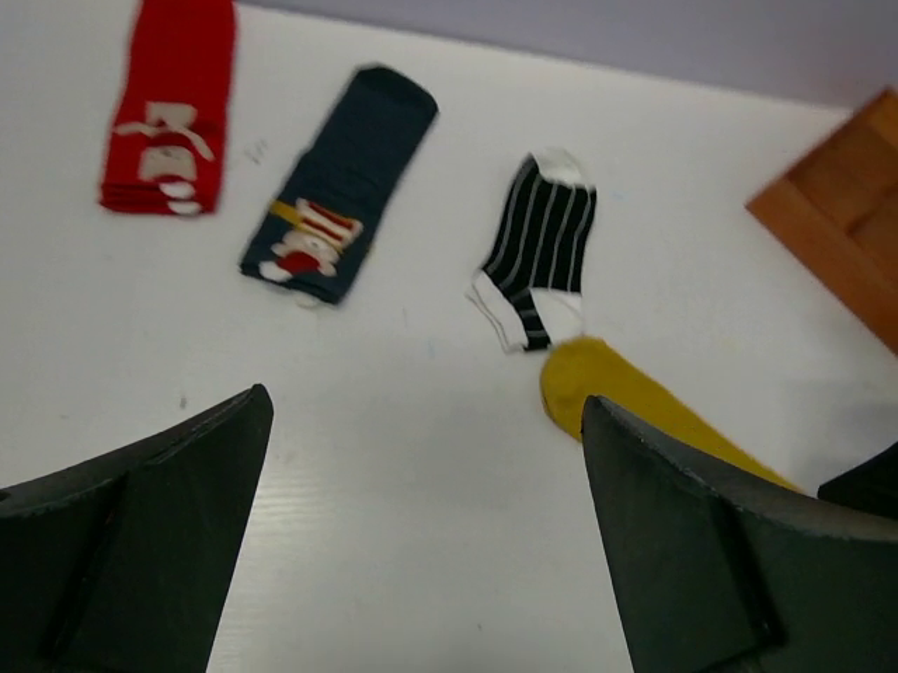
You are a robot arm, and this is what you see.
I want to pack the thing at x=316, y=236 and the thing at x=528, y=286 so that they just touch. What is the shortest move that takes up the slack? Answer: 3.3 inches.
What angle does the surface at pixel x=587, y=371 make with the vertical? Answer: 89 degrees.
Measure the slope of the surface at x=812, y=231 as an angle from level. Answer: 90 degrees.
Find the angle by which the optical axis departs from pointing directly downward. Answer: 27 degrees.
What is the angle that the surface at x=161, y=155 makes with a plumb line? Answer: 88 degrees.
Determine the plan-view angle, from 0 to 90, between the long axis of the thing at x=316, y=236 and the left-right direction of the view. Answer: 71 degrees.
